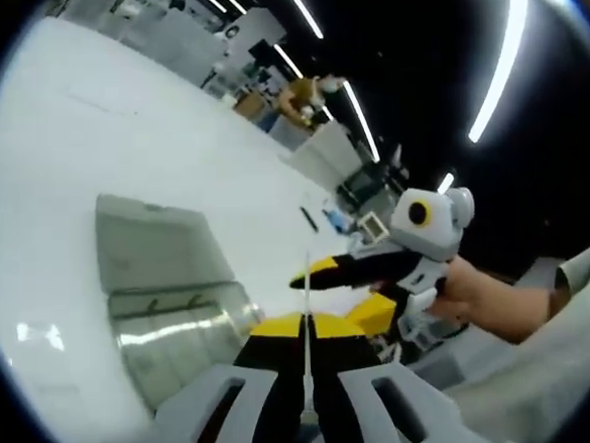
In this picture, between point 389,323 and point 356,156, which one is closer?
point 389,323

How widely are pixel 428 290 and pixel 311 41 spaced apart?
480.8cm

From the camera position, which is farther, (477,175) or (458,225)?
(477,175)

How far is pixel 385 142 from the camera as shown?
14.917 feet

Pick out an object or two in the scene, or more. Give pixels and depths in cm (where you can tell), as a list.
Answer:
- white tabletop [94,138]
- divider [307,290]
- fixture [179,304]: 19.5 cm

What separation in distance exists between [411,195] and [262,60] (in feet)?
13.89

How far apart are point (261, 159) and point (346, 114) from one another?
14.335 feet

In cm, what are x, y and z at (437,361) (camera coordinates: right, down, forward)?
(73.1, 73.6, 75.0)

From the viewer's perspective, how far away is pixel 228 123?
32.29 inches

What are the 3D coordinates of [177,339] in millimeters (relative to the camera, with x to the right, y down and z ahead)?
(-123, 121, 172)

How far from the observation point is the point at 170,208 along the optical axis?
0.25 meters

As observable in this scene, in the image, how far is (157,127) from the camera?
380 mm

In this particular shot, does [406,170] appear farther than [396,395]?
Yes

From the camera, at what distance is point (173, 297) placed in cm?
17.9

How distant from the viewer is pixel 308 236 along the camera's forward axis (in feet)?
2.22

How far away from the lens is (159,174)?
31.1 cm

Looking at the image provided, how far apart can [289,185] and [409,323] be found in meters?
2.03

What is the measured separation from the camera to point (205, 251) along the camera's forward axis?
27.7 cm
